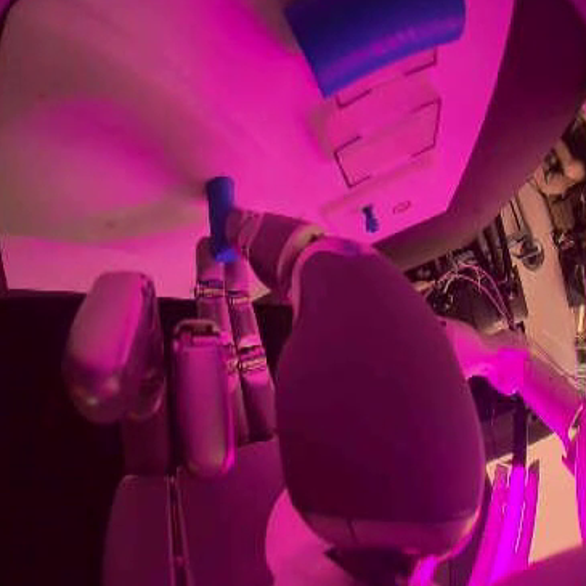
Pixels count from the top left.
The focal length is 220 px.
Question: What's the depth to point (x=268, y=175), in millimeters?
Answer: 144 mm.

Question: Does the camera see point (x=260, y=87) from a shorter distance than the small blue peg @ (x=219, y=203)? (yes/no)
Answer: Yes.

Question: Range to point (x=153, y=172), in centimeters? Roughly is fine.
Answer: 10 cm.

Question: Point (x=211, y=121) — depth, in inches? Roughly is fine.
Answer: 4 in.

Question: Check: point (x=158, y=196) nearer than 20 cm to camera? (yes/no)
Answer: Yes.

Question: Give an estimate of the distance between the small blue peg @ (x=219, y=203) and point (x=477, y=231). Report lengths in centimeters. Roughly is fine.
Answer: 65 cm.

